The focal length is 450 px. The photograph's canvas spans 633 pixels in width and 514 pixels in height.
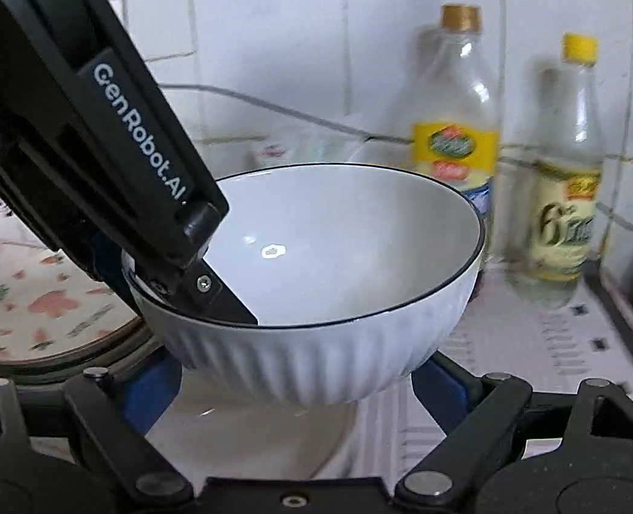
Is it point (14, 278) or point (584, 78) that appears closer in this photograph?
point (584, 78)

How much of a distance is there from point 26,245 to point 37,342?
0.298 m

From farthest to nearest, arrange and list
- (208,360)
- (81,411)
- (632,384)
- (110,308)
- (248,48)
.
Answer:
(248,48), (110,308), (632,384), (208,360), (81,411)

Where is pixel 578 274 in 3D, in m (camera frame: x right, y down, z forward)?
(0.263, 0.019, 0.400)

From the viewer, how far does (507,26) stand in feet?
1.256

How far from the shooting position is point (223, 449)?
264 millimetres

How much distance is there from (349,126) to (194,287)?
38.0 cm

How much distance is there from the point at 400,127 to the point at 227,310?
0.378m

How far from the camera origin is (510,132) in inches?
17.09

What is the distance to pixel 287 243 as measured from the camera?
0.192m

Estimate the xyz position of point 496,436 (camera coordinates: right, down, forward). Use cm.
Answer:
(3.1, 3.1, 7.0)

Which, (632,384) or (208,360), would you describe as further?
(632,384)

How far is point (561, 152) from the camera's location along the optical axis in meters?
0.355

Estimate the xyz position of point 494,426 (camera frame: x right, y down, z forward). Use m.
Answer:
(0.032, 0.031, 0.074)

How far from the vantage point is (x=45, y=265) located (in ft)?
1.422

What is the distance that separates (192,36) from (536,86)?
0.367 metres

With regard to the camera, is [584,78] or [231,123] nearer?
[584,78]

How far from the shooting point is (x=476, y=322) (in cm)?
40.0

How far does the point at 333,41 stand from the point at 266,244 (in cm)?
31.5

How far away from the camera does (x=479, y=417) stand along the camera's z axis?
0.077 meters

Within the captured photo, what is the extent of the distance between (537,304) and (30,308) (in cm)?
50.8

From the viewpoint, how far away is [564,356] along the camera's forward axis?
0.348m

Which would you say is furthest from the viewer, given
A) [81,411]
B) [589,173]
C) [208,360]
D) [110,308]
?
[110,308]
